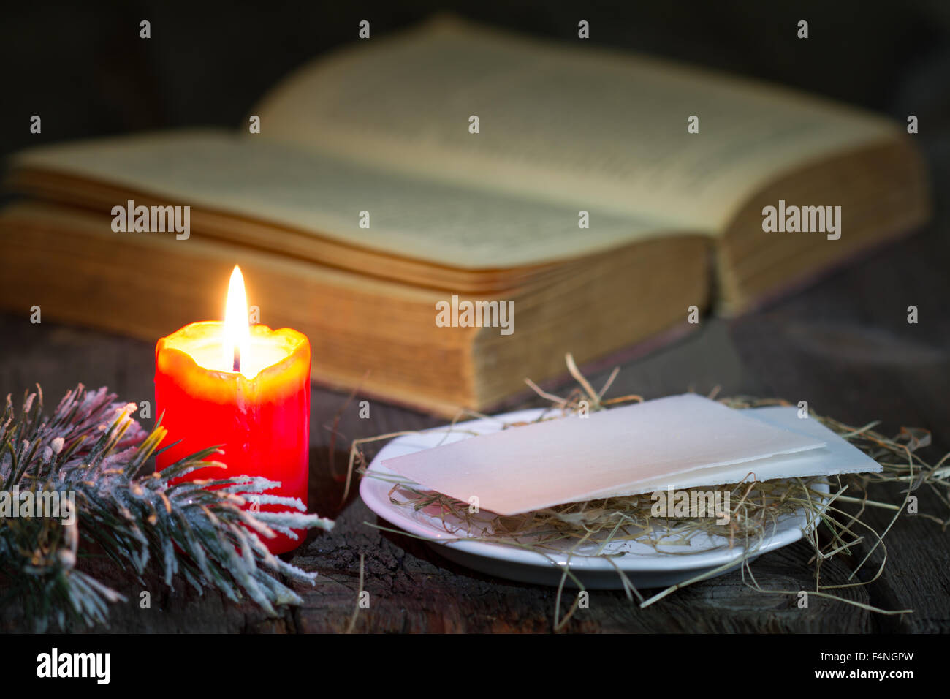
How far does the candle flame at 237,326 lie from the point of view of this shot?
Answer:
approximately 55.1 cm
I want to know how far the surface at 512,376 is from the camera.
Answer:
approximately 74.1 cm
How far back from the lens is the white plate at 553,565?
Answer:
approximately 52.0 cm
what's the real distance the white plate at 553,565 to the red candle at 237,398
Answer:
approximately 11.1 cm
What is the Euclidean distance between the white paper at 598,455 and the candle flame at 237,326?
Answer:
approximately 12.4 cm
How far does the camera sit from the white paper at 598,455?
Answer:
approximately 55.2 cm
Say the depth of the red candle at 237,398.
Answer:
approximately 53.4 cm
